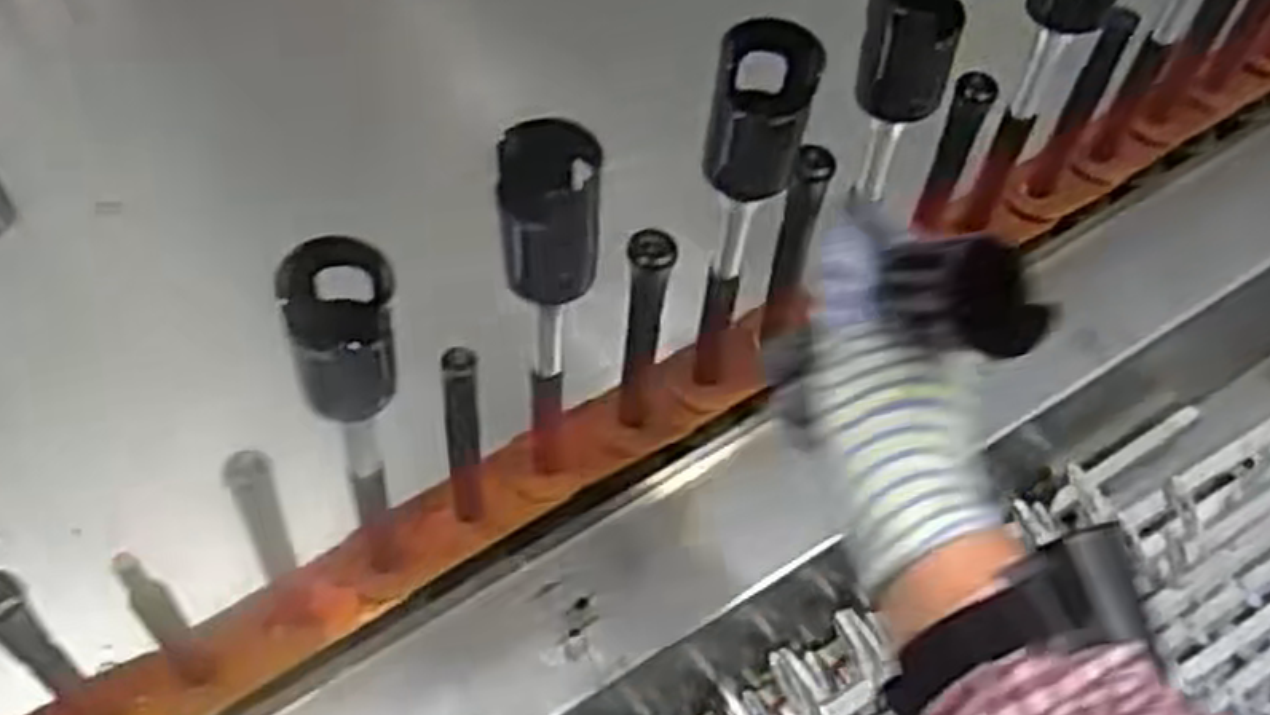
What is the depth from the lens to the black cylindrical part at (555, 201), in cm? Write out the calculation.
Edges: (549, 116), (549, 310)
Physical size parallel to the image plane ≈ 7.9 cm
Size in the image = 310 − 116 = 194 px
Focal length ≈ 1240 px
Distance = focal length × physical size / size in the image = 1240 × 7.9 / 194 = 50.5 cm
